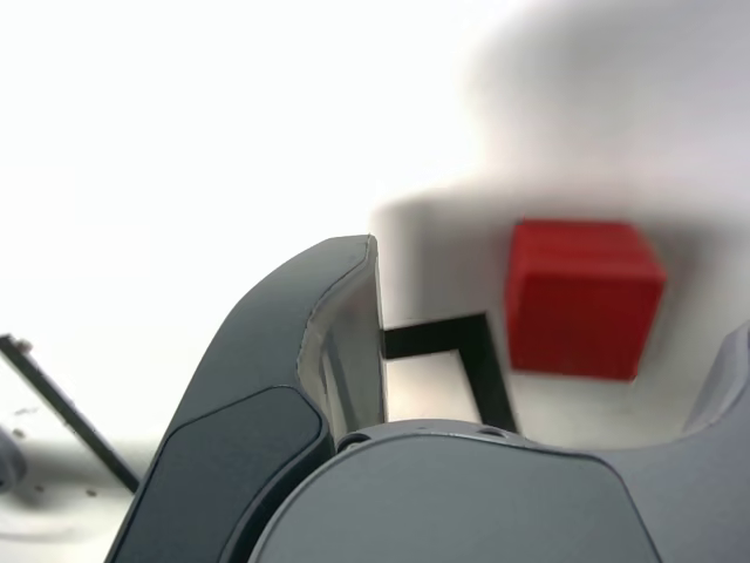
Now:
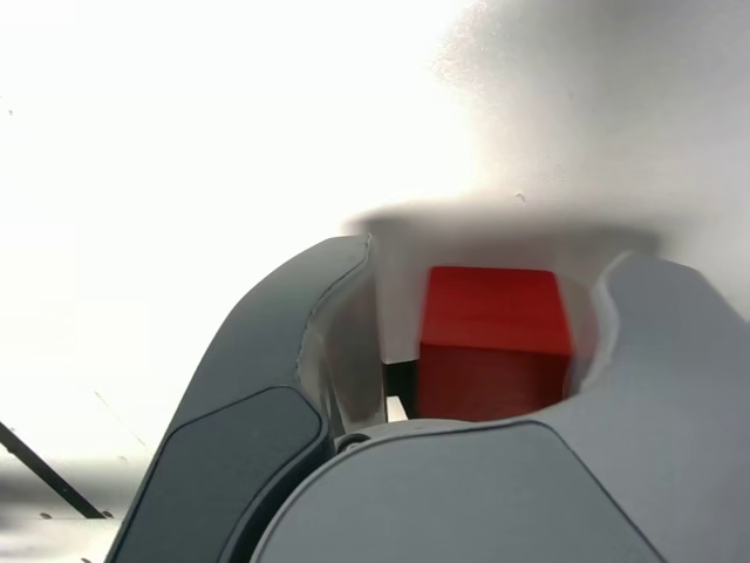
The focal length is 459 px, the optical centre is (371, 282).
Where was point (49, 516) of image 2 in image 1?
[95, 493]
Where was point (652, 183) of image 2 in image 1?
[708, 135]
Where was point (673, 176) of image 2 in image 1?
[728, 128]
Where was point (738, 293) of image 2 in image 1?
out of view
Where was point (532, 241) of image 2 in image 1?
[595, 193]
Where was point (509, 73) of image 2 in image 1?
[584, 36]
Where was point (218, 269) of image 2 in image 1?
[297, 229]
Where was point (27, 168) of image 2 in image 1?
[126, 135]
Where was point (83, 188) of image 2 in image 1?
[177, 153]
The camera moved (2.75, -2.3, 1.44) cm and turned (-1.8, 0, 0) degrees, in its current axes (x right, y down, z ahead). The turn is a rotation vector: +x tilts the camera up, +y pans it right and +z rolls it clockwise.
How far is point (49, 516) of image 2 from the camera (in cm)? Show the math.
Same point in image 1: (95, 493)
Lens distortion: small
With the camera's turn undone = (95, 493) rotated by (1.8, 0, 0) degrees = (99, 476)
Parallax in x = 99 - 49 = 50 px
Pixels from centre = 99 - 371 = -272 px
Depth = (focal length × move right - pixels from centre × move ahead) / parallax = (459 × 2.75 - (-272) × 1.44) / 50 = (1262.25 - (-391.68)) / 50 = 1653.93 / 50 = 33.1 cm
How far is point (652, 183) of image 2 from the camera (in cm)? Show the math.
Same point in image 1: (708, 135)
Lens distortion: small
With the camera's turn undone = (708, 135) rotated by (1.8, 0, 0) degrees = (712, 119)
Parallax in y = 119 - 183 = -64 px
Pixels from centre = 119 - 282 = -163 px
Depth = (focal length × move down - pixels from centre × move ahead) / parallax = (459 × (-2.3) - (-163) × 1.44) / (-64) = (-1055.7 - (-234.72)) / (-64) = -820.98 / (-64) = 12.8 cm
